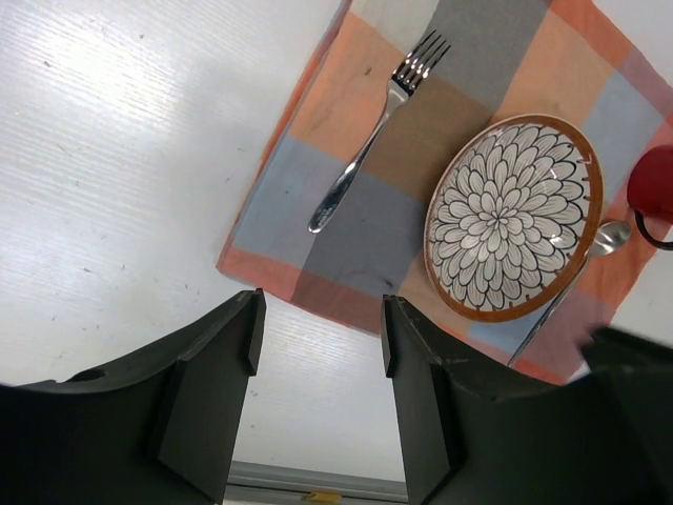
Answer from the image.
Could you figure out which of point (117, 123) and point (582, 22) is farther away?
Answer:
Point (582, 22) is the farther one.
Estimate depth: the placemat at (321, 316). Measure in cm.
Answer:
About 39.2 centimetres from the camera.
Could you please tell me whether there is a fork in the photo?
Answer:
Yes, there is a fork in the photo.
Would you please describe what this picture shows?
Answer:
A black two-fingered gripper is above a pale surface where a checked cloth holds a fork, a spoon and a flower-patterned dish, with part of a mug at the right edge.
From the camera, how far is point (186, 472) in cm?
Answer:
It's about 8.5 centimetres away.
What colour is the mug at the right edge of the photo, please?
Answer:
Red, with a dark handle
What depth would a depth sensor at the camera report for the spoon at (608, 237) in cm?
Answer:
Maybe 46.8 centimetres.
